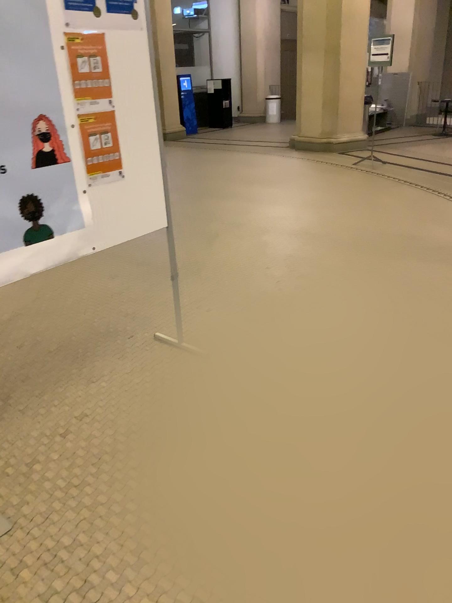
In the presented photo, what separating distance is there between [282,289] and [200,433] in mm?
1635

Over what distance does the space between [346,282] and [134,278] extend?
5.38 ft

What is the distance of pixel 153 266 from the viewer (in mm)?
4199

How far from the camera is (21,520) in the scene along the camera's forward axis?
5.94ft

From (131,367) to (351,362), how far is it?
1.19m

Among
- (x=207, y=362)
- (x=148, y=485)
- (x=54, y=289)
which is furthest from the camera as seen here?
(x=54, y=289)

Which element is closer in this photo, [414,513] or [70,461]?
[414,513]

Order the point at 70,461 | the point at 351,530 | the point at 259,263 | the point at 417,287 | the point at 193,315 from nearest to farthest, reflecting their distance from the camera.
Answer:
the point at 351,530 → the point at 70,461 → the point at 193,315 → the point at 417,287 → the point at 259,263

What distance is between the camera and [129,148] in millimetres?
2305

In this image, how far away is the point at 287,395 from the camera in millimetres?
2443

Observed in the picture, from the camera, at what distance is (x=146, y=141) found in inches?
93.9

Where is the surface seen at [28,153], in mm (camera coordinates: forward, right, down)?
(1897, -747, -538)

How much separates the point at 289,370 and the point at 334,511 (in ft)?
3.10

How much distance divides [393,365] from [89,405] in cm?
158

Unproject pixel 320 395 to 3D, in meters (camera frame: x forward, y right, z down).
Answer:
(2.43, 0.46, 0.49)

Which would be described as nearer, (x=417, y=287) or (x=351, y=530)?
(x=351, y=530)

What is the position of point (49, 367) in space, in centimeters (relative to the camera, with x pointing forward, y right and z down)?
(278, -98, 40)

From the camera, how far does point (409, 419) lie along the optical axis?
223 centimetres

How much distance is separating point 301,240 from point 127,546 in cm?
334

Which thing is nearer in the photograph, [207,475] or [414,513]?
[414,513]

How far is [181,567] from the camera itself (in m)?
1.61

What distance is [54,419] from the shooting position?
2342mm

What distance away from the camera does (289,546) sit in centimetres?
167
